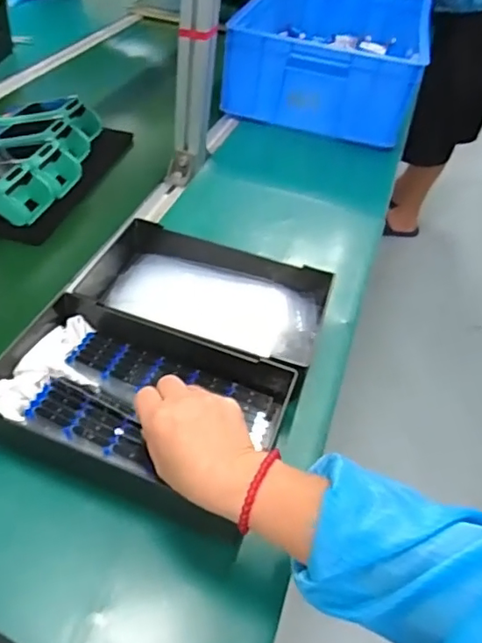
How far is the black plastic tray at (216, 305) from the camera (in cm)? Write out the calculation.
Edge pixels: (94, 260), (320, 324)
True size ≈ 27.2 cm
Size in pixels = √((320 − 94)² + (324 − 260)²) = 235 px
Focal length ≈ 530 px
Depth = focal length × true size ÷ size in pixels = 530 × 27.2 ÷ 235 = 61.3 cm
